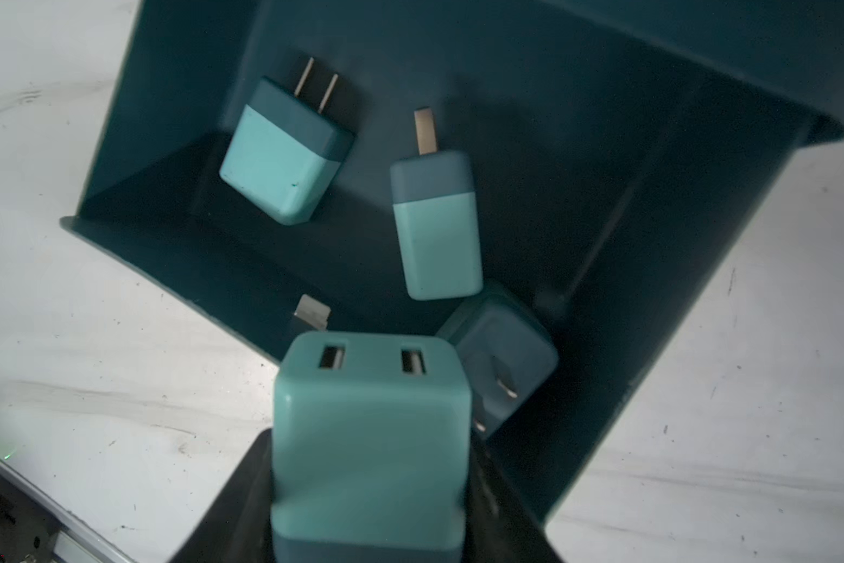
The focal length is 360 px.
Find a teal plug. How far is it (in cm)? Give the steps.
Position in the image: (372, 396)
Edge pixels: (272, 448), (468, 453)
Size in the image = √((468 - 272)² + (453 - 448)²) = 196 px
True size ≈ 3.9 cm
Depth = focal length · true size / size in the image = 360 · 3.9 / 196 = 7.2 cm
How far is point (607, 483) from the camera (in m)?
0.218
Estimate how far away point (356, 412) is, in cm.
7.3
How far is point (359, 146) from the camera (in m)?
0.194
